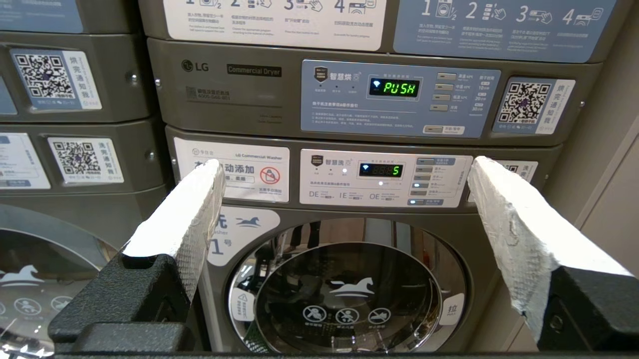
Prompt: For my lab report, what is the width of the dryer panel?
Response: 126 mm

Prompt: Tell me the actual length of the dryer panel.
Response: 636 mm

Prompt: Between the washer door and the dryer panel, which is nearer the lens?
Response: The dryer panel

